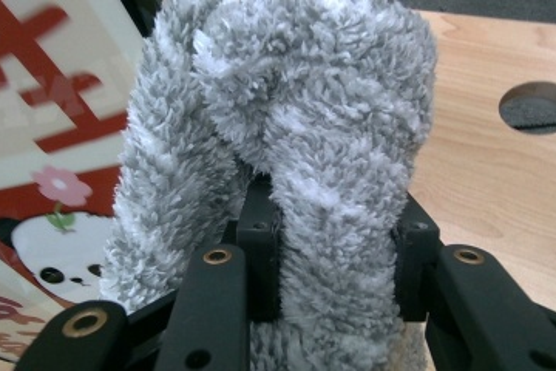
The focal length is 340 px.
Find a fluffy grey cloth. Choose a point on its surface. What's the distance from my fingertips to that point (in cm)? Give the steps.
Where the fingertips would meet: at (322, 204), depth ≈ 11.2 cm
Fluffy grey cloth: at (301, 146), depth ≈ 7.5 cm
Forward = object depth - fingertip depth = 7.5 - 11.2 = -3.7 cm
Right of the fingertips ≈ -0.7 cm
Down from the fingertips ≈ -1.5 cm
Straight-line distance = sqrt(forward^2 + right^2 + down^2) = sqrt((-3.7)^2 + (-0.7)^2 + (-1.5)^2) = 4.1 cm
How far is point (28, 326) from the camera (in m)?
0.210
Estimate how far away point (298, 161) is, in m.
0.076
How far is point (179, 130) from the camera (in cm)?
8.0
